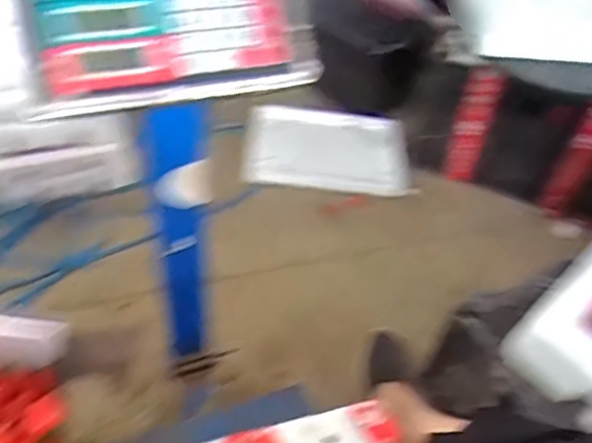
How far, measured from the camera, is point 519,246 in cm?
127.6

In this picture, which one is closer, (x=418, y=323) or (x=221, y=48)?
(x=221, y=48)

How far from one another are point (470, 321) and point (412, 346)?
21.6 centimetres

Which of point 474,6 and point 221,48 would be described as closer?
point 221,48

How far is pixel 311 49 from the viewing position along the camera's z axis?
512 mm

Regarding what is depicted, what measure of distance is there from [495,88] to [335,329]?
22.14 inches

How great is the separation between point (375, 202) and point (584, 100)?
0.472m

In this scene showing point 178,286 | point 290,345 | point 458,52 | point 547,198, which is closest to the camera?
point 178,286

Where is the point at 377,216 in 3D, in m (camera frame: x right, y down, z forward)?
(0.188, -0.010, 1.307)

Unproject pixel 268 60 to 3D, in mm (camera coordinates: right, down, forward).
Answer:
(-24, -140, 493)

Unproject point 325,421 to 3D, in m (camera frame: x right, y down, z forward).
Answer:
(0.036, 0.246, 0.698)

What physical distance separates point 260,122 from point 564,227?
0.722 m

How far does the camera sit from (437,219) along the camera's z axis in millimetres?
1310

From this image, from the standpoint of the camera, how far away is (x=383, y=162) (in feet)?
4.209

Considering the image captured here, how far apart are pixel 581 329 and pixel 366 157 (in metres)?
0.886

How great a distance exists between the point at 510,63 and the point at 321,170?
19.03 inches

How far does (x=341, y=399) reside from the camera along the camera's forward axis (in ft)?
3.122

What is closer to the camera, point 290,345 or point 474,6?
point 290,345

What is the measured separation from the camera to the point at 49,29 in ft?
1.471

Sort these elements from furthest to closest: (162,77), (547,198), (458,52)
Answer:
(547,198) → (458,52) → (162,77)

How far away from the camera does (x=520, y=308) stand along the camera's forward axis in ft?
2.813

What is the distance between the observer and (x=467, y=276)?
4.379ft

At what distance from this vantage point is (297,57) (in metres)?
0.516
